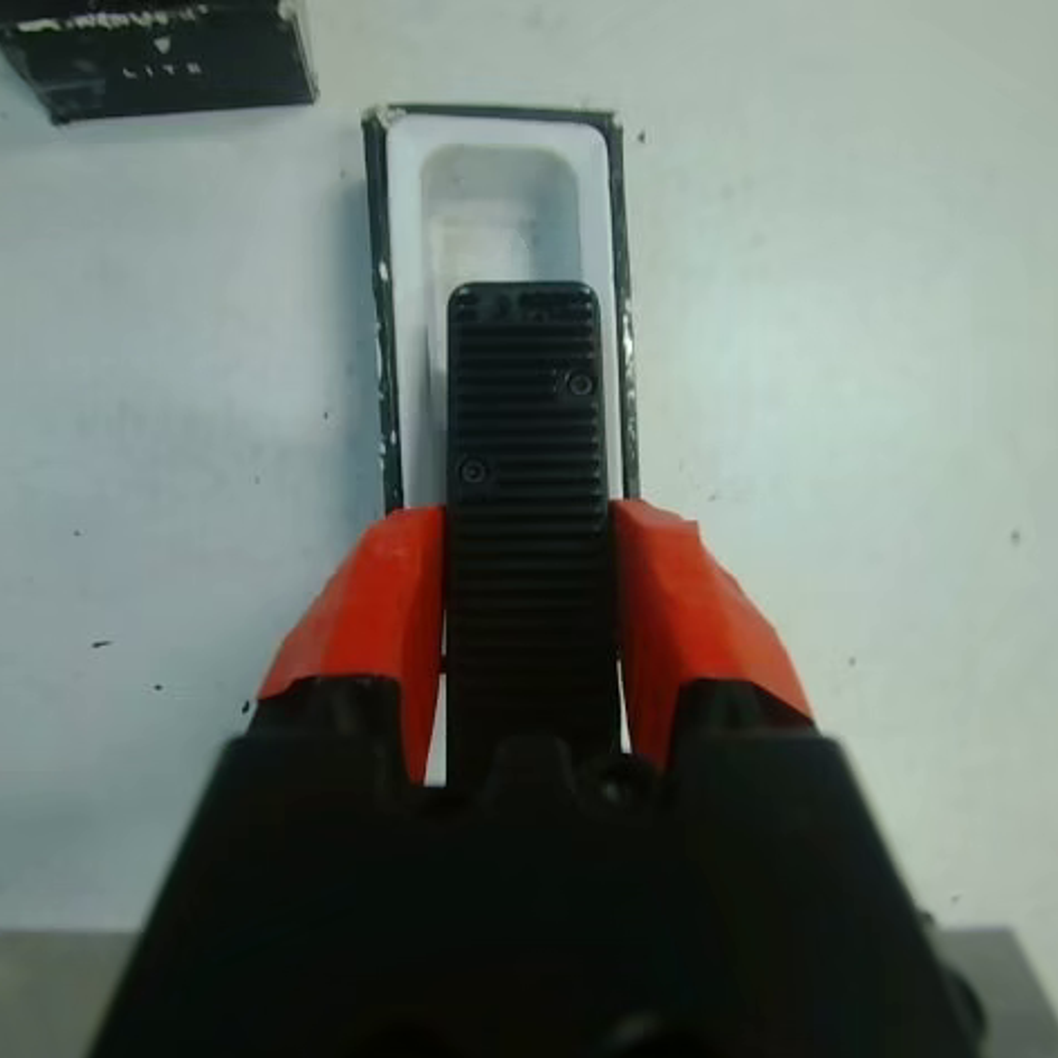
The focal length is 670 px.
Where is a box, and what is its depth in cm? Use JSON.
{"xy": [99, 57], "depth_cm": 12.1}
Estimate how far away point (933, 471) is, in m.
0.160
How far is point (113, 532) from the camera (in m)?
0.139
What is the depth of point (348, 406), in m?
0.144
